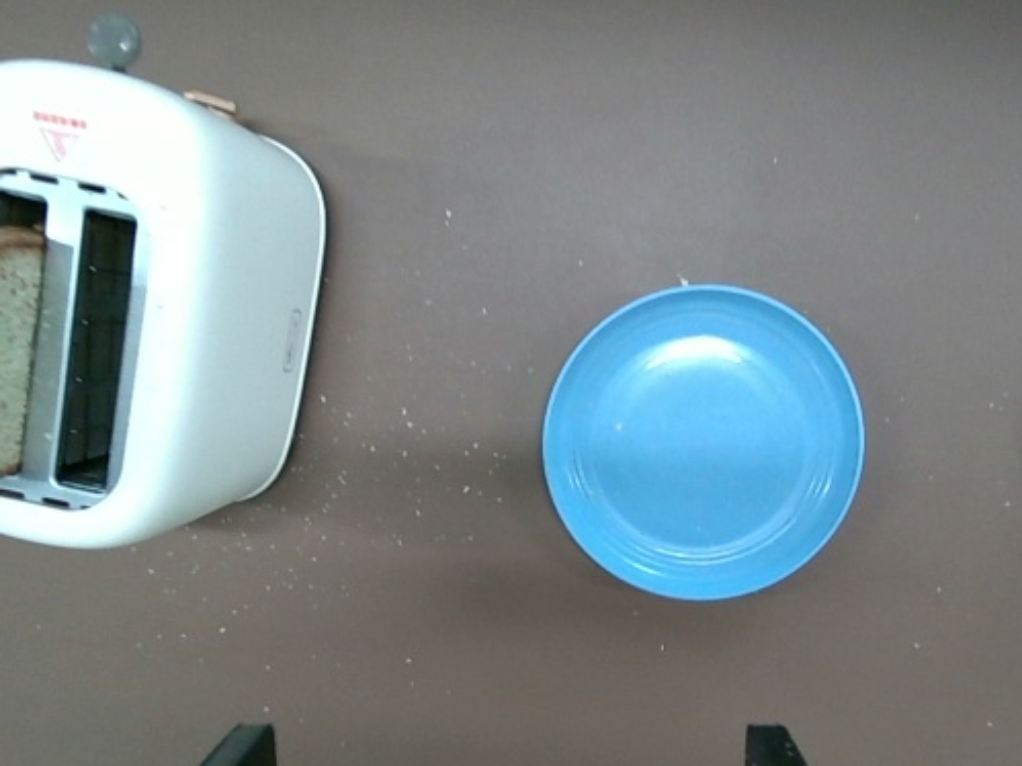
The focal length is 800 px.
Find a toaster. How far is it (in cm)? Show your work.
Location: (181, 222)
Opposite edges: (85, 548), (144, 81)
Size in the image = √((144 − 85)² + (548 − 81)²) = 471 px
Actual size ≈ 21.5 cm
Distance from the camera = focal length × actual size / size in the image = 800 × 21.5 / 471 = 36.5 cm
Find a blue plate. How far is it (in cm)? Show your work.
Location: (705, 437)
Opposite edges: (543, 442), (863, 442)
Size in the image = 863 − 543 = 320 px
Actual size ≈ 19.9 cm
Distance from the camera = focal length × actual size / size in the image = 800 × 19.9 / 320 = 49.7 cm
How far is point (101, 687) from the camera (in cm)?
55.7
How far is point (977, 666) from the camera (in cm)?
53.6
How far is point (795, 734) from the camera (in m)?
0.547
